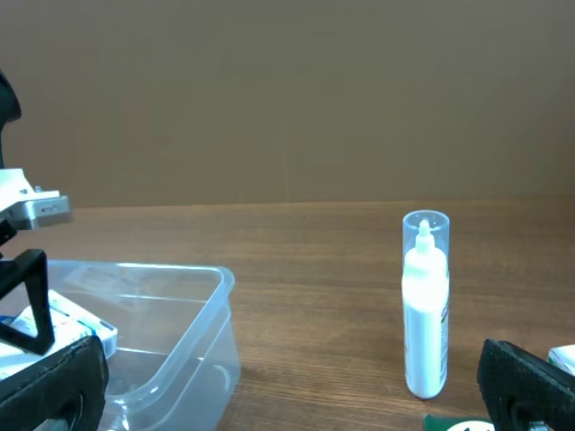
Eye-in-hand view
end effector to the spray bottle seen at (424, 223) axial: 15 cm
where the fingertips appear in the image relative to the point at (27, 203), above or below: below
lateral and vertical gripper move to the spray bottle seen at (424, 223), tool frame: 8 cm right, then 4 cm down
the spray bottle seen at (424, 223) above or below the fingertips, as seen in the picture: above
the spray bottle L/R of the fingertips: right
